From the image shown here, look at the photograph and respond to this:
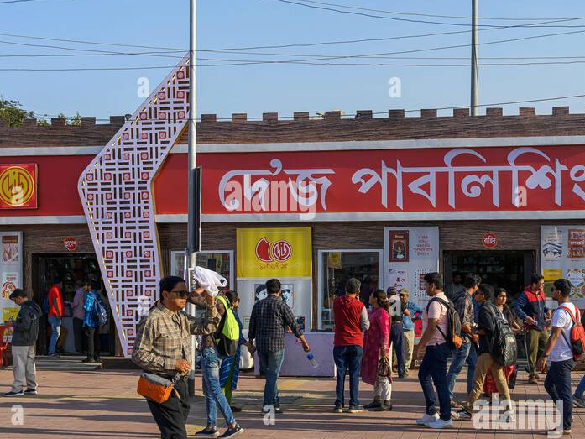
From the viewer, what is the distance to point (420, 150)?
2036cm

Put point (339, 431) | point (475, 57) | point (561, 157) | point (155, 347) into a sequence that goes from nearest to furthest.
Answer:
1. point (155, 347)
2. point (339, 431)
3. point (561, 157)
4. point (475, 57)

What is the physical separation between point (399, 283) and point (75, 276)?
7943 mm

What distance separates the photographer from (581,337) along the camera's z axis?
1187 centimetres

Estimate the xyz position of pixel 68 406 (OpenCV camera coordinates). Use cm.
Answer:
(-331, 276, 1407)

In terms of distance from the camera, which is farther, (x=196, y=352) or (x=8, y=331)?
(x=8, y=331)

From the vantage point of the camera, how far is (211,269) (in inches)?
832

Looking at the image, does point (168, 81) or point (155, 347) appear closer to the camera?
point (155, 347)

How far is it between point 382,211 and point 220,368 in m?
9.03

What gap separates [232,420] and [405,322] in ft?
25.3

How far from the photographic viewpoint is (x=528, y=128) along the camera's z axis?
789 inches

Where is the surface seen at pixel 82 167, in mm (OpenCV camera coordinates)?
(-4671, -1157, 21327)

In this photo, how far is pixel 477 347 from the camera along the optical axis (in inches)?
507

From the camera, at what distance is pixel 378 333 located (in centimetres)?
1360

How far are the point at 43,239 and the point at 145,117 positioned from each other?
378 centimetres

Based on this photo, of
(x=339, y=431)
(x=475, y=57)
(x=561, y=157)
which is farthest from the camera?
(x=475, y=57)

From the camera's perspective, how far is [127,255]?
68.0 feet

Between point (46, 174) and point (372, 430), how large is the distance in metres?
12.1

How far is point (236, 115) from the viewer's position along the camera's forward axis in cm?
2104

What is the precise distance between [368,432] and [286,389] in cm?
428

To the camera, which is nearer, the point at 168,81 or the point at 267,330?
the point at 267,330

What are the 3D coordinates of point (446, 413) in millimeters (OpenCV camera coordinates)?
(1947, 2461, 12210)

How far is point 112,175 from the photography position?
2084 centimetres
